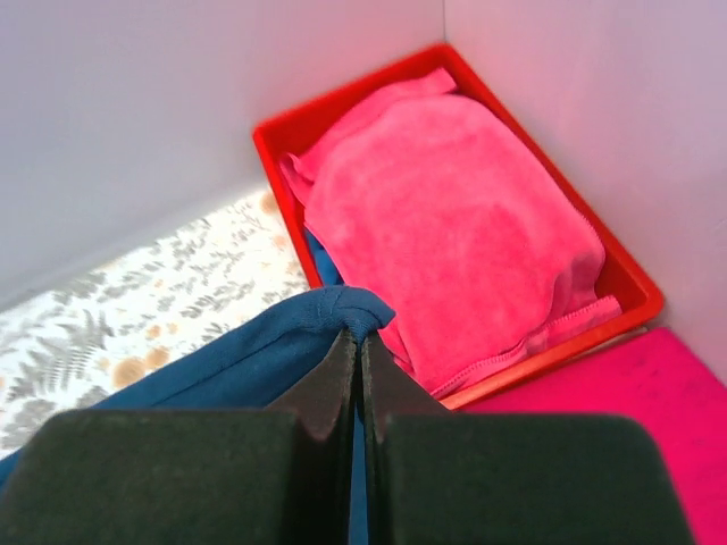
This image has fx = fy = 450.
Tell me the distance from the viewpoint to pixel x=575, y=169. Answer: 448 millimetres.
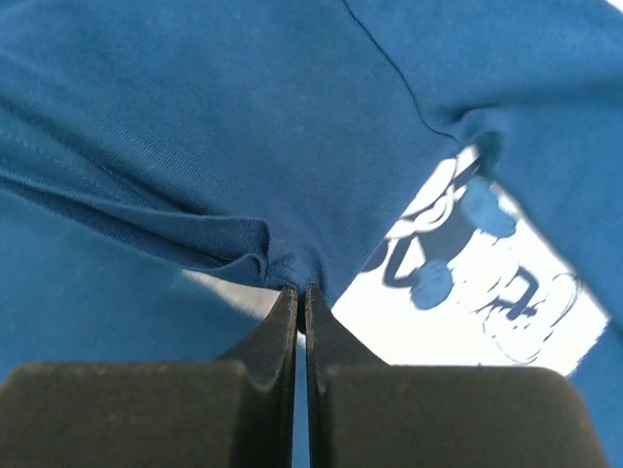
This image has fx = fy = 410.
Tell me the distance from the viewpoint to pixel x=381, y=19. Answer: 170 millimetres.
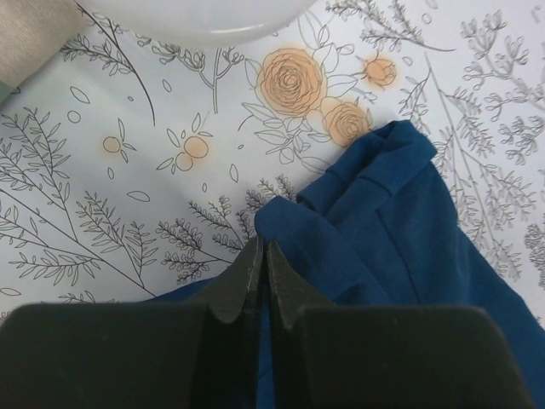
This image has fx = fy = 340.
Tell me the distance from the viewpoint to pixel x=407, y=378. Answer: 29 millimetres.
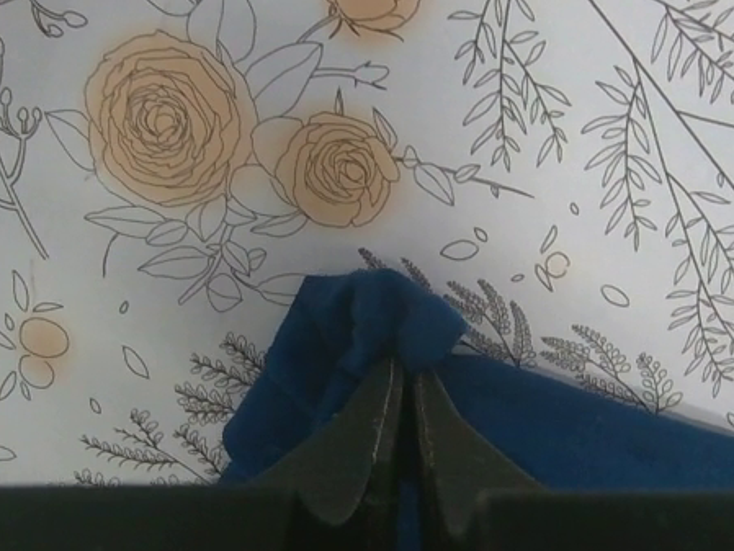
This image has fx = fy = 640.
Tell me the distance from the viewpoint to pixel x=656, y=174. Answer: 144 millimetres.
